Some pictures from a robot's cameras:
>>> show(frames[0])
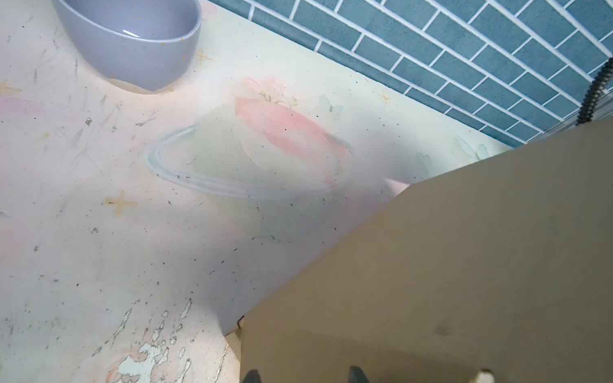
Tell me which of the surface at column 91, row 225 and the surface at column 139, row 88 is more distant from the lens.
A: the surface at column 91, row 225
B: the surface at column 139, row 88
B
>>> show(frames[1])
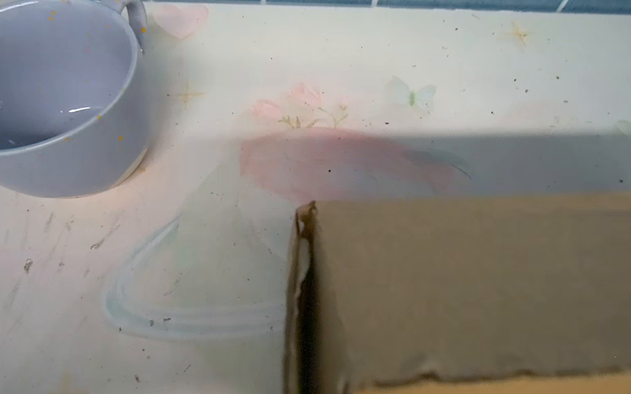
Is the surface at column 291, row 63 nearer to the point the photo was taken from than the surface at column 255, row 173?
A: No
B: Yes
A
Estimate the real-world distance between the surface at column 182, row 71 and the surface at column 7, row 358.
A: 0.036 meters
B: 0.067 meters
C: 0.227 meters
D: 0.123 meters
C
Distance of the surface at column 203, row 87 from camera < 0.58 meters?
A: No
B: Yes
B
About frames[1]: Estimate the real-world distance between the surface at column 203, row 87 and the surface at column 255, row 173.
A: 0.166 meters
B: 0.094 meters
B
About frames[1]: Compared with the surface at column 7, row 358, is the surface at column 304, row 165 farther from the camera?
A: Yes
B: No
A
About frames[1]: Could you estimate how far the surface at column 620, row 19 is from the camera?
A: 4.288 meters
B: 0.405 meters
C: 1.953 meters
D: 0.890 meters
B
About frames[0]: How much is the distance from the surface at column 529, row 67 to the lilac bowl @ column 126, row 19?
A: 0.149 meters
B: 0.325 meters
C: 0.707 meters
C
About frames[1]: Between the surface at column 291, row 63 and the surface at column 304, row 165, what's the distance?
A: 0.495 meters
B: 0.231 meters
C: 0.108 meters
C
